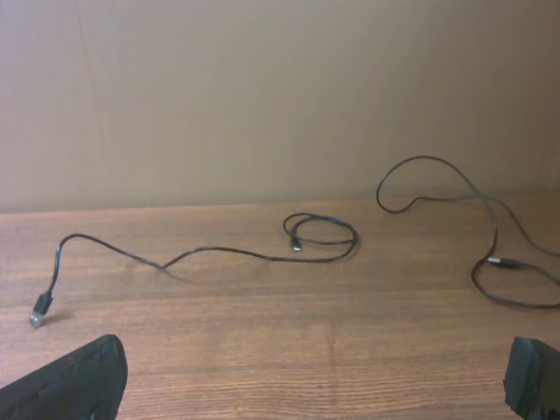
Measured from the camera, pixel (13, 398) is 2.7in away.
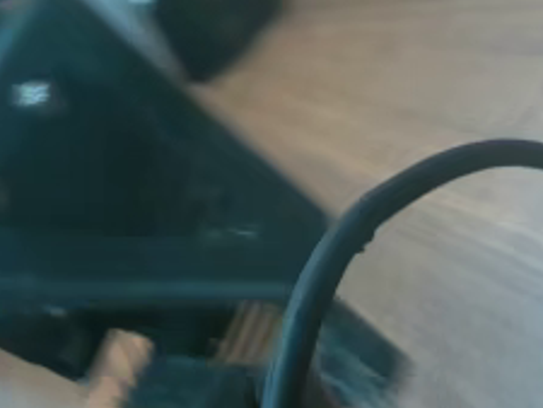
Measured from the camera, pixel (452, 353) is 14.5in away.
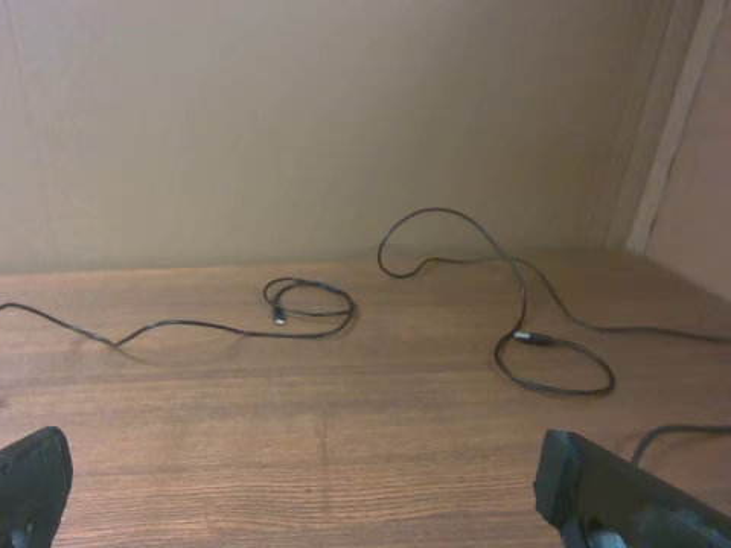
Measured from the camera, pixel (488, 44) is 23.0in away.
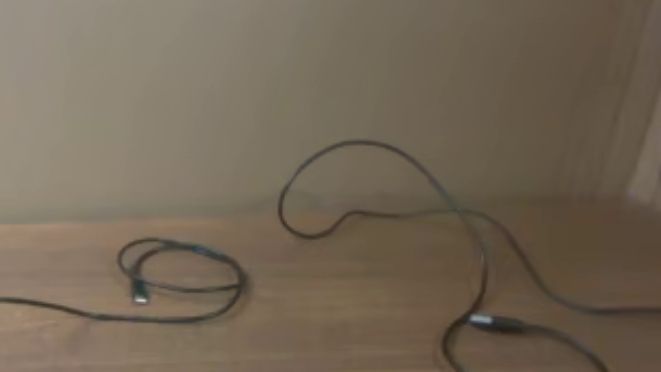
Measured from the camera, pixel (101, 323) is 17.7in away.
